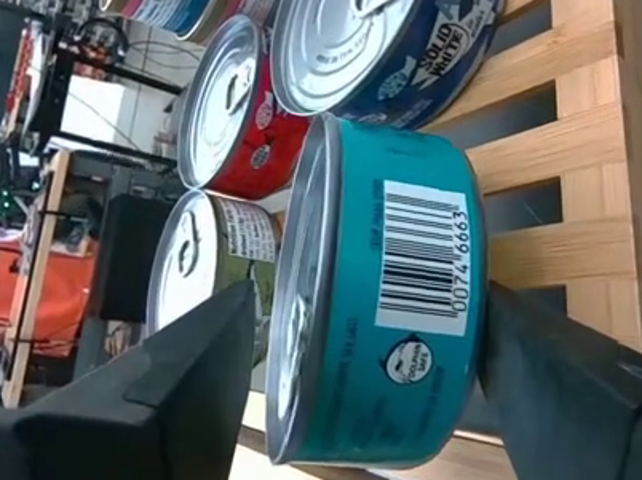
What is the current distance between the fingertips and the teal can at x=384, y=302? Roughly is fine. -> about 16 millimetres
